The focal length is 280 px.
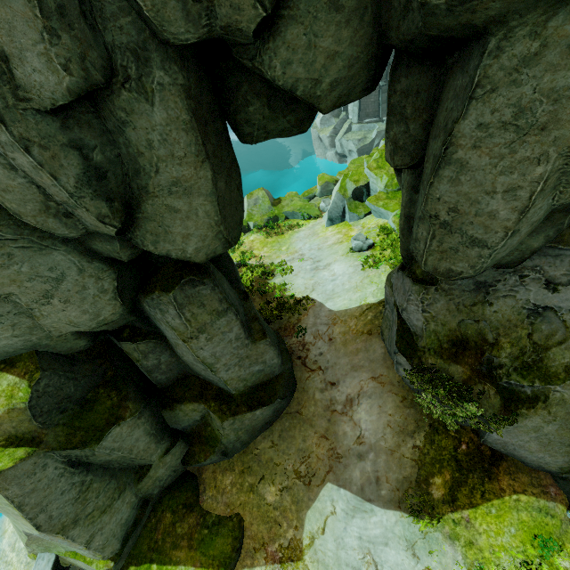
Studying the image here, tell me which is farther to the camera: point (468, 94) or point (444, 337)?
point (444, 337)

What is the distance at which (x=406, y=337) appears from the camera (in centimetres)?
746

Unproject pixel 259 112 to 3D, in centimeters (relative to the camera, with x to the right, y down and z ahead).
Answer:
(-44, -300, 496)

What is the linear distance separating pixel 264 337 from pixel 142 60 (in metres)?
7.89

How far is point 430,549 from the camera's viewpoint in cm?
809

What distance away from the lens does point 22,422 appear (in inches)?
281

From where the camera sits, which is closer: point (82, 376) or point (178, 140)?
point (178, 140)

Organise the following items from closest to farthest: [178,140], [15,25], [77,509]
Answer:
[15,25], [178,140], [77,509]

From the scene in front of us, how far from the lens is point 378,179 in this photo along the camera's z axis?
18.0 meters

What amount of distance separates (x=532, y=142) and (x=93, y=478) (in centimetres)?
1231

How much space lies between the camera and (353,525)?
8.72m

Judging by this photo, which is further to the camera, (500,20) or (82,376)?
(82,376)

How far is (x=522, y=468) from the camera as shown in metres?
7.27

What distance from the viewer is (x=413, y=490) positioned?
8.46m

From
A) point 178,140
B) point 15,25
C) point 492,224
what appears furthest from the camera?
point 178,140

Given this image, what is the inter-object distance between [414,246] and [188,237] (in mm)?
4676

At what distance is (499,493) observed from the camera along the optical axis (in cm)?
719

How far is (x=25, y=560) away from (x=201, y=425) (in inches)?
792

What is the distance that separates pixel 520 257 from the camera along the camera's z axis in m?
5.41

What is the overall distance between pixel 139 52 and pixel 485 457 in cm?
1092

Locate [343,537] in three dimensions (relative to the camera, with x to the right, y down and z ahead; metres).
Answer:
(1.76, 7.61, 8.59)

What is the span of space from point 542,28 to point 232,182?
191 inches

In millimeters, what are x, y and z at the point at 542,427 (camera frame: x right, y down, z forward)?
(5757, 3192, 6363)
